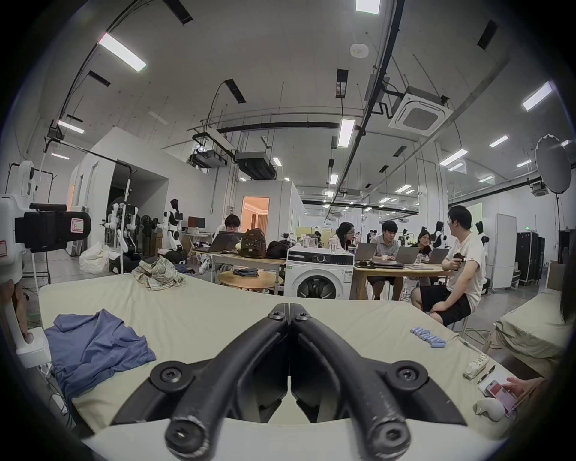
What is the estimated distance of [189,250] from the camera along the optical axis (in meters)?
4.307

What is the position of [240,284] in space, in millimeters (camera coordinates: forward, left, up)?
(1633, 482, -550)

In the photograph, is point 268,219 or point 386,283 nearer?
point 386,283

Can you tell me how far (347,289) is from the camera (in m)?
1.380

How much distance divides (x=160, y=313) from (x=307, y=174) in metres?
8.578

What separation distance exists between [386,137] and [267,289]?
282.96 inches

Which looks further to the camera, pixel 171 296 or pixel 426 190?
pixel 426 190

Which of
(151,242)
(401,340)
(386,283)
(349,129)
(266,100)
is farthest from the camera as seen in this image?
(266,100)

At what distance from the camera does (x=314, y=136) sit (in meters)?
6.454

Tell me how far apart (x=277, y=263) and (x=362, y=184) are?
832.6 centimetres

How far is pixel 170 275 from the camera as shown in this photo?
2.875ft

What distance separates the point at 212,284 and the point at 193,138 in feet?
16.389

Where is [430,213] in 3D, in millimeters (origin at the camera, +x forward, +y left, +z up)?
(4797, -5232, 639)

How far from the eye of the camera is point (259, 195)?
21.948 feet

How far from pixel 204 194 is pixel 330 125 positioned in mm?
4933

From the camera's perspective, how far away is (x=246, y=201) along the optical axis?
22.633 ft

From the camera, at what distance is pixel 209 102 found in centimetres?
441.6

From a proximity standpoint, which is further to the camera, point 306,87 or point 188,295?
point 306,87

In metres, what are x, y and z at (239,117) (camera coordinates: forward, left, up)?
(5.227, 1.782, 4.173)

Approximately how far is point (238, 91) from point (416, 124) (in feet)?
16.569

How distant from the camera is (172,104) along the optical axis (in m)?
4.128

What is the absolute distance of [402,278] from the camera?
183.3cm

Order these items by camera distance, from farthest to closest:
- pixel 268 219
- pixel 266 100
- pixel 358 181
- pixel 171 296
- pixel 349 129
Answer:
pixel 358 181 → pixel 268 219 → pixel 266 100 → pixel 349 129 → pixel 171 296
